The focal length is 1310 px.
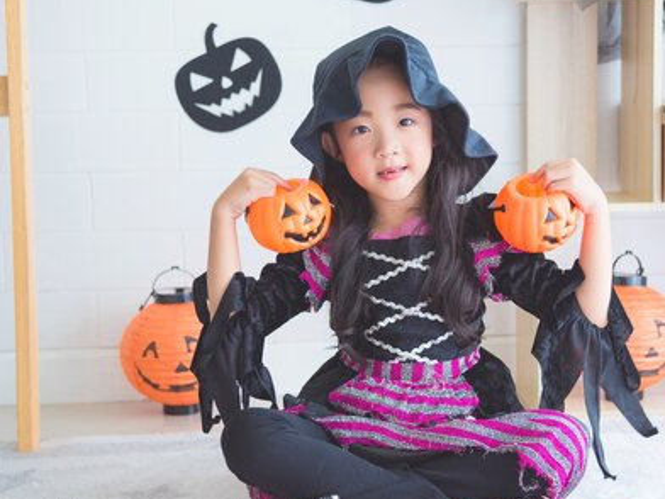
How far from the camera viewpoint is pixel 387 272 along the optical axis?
7.27 ft

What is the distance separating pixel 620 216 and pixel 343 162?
3.61 feet

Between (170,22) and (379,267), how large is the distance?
1.07 metres

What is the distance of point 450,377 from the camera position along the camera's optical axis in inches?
87.8

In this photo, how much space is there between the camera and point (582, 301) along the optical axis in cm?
215

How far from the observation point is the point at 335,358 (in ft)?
7.71

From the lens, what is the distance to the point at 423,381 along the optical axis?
2211 millimetres

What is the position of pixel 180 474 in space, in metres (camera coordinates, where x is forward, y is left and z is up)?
(2.50, 0.29, -0.42)

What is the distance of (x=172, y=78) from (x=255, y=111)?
0.67ft

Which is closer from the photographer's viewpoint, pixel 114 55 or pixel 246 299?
pixel 246 299

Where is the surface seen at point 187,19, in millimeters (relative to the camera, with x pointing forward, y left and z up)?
(3027, 332, 527)

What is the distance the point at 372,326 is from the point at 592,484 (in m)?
0.51

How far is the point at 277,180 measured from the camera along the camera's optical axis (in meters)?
2.14

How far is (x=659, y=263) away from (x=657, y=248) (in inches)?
1.5

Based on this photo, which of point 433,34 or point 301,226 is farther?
point 433,34

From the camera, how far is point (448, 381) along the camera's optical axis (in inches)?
87.7

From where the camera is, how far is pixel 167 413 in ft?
9.82

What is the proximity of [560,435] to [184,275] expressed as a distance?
1.30 m

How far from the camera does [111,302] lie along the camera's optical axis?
314 cm

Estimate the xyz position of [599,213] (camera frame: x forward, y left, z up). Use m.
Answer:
(2.08, -0.43, 0.06)

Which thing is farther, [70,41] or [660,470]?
[70,41]
